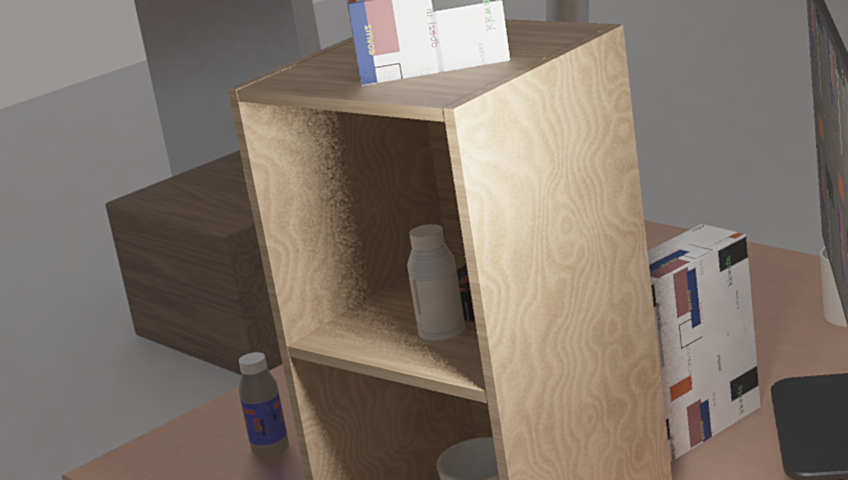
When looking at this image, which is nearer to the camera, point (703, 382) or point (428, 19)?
point (428, 19)

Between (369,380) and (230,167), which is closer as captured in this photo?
(369,380)

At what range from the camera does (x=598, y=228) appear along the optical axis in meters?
1.434

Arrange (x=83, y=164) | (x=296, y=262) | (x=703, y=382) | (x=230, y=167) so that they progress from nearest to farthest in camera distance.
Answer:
(x=296, y=262) < (x=703, y=382) < (x=230, y=167) < (x=83, y=164)

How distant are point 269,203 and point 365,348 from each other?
159 millimetres

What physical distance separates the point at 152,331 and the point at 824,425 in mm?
2471

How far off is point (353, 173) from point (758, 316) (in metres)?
0.698

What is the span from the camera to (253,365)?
6.018 ft

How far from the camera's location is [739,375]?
1765 mm

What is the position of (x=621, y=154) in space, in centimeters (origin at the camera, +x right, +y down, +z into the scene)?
(17.7, -7.7, 144.8)

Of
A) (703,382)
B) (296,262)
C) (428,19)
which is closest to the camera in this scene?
(428,19)

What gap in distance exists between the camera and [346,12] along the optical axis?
7.087m

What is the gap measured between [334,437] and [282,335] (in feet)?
0.433

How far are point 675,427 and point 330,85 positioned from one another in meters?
0.581

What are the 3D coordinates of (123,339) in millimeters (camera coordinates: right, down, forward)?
(-746, 247, 4004)

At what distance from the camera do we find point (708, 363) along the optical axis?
5.663 feet

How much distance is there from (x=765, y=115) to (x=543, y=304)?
11.975 feet

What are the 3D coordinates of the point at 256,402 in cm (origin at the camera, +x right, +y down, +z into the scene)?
(-19.1, 18.6, 184.2)

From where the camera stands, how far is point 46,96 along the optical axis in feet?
21.239

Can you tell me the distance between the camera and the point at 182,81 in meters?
4.245

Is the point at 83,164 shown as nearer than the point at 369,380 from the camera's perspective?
No

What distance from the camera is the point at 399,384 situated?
5.371 ft

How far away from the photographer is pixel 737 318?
1744 mm
